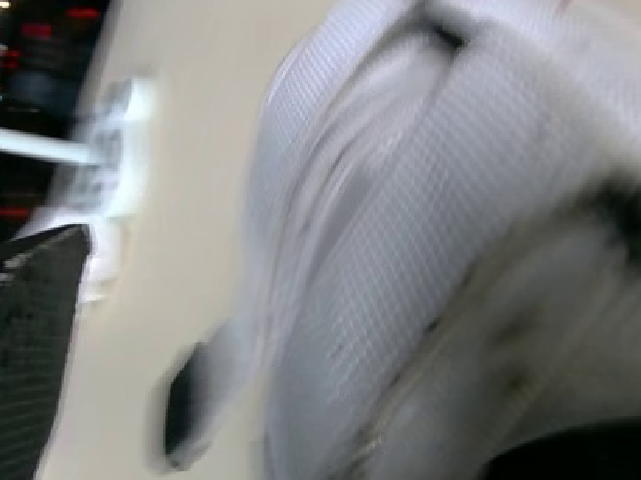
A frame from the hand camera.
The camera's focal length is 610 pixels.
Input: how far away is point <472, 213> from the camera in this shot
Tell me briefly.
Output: Along the camera's viewing axis, point <472, 213> is 63 millimeters out.
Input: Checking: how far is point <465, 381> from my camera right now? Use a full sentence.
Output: From the look of it, point <465, 381> is 64 millimeters from the camera.
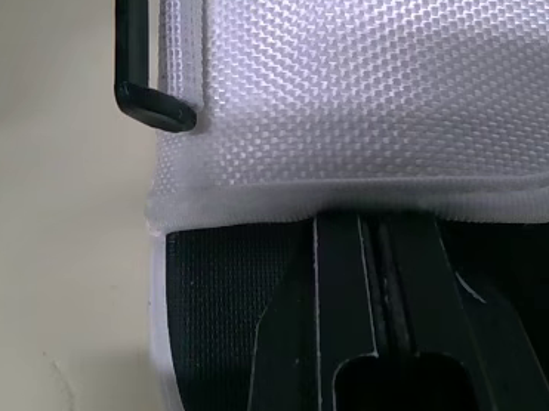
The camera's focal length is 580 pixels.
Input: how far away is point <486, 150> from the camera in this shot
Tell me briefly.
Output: Along the camera's viewing axis, point <486, 150> is 81 millimeters out.
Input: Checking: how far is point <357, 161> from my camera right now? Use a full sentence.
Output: From the look of it, point <357, 161> is 80 millimeters from the camera.
